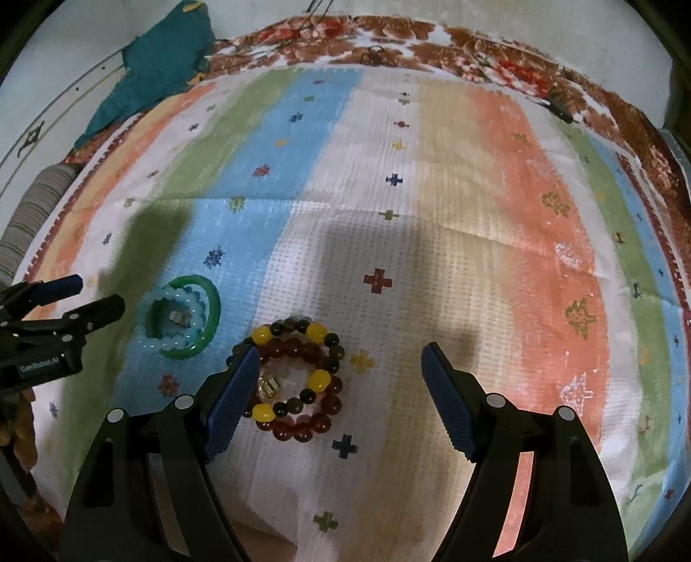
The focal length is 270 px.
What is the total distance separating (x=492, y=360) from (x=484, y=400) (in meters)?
0.104

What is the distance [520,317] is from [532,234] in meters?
0.090

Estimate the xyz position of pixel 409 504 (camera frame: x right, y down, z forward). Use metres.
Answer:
(0.041, 0.140, 0.120)

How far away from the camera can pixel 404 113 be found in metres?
0.301

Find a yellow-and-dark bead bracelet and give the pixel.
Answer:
(321, 380)

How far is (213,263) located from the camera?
0.686ft

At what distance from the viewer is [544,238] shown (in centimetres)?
20.1

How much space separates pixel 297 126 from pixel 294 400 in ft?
1.024

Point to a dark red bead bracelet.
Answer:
(302, 425)

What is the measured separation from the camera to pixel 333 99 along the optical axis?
0.328 meters

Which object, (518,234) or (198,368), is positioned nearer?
(198,368)

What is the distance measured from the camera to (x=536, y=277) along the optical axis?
7.26 inches

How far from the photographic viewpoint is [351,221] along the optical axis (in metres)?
0.213

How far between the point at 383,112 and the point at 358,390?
334 millimetres

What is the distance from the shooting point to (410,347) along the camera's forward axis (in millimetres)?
168

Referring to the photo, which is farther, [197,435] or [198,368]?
[198,368]

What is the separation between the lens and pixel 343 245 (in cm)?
20.3

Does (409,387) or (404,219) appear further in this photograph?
(404,219)

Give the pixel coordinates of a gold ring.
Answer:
(268, 385)

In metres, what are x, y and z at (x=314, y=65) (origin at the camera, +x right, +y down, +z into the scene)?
(-0.063, -0.455, 0.419)
